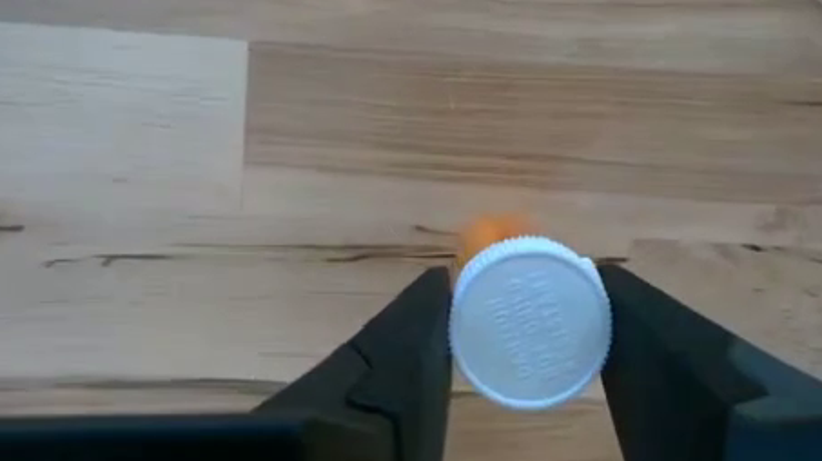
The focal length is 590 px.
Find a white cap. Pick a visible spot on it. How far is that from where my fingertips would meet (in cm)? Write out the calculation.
Where the fingertips would meet: at (529, 289), depth ≈ 10.9 cm
White cap: at (530, 305), depth ≈ 9.0 cm
Ahead = object depth - fingertip depth = 9.0 - 10.9 = -1.9 cm
Right of the fingertips ≈ -0.2 cm
Down from the fingertips ≈ -0.1 cm
Distance = sqrt(ahead^2 + right^2 + down^2) = sqrt((-1.9)^2 + (-0.2)^2 + (-0.1)^2) = 1.9 cm
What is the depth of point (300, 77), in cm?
14.9
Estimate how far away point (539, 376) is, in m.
0.090
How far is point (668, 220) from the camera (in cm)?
15.5
